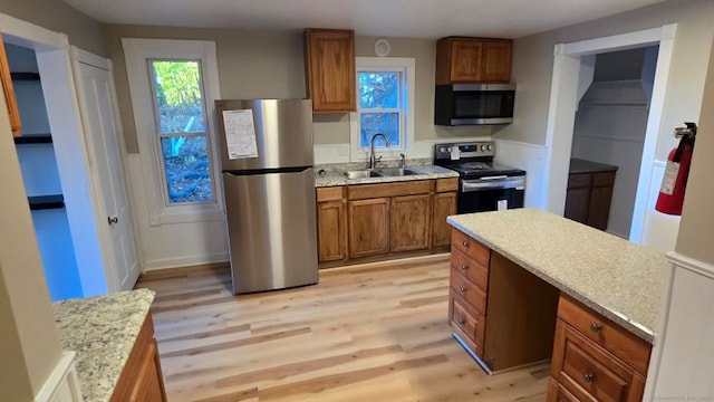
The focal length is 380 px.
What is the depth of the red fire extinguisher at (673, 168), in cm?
156.0
